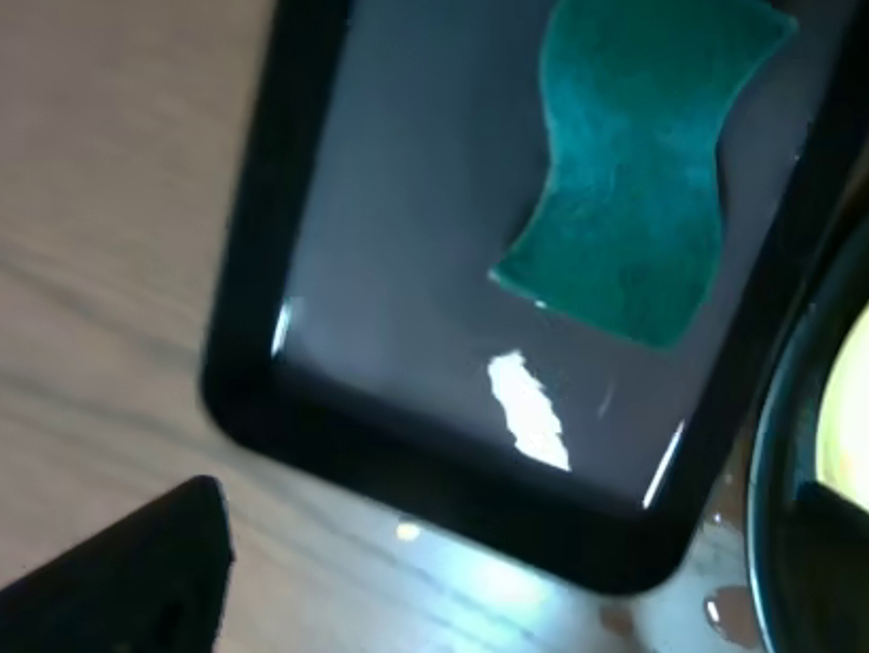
On the wrist cam picture, the sponge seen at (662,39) is away from where the fingers aim, vertically, by 44 mm up.
From the hand's current position, the sponge is to the right.
The approach-axis offset between the TCP and the sponge is 150 mm.
Relative to my fingers, the small rectangular dark tray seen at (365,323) is on my left.
The camera sees the small rectangular dark tray at a depth of 282 mm.
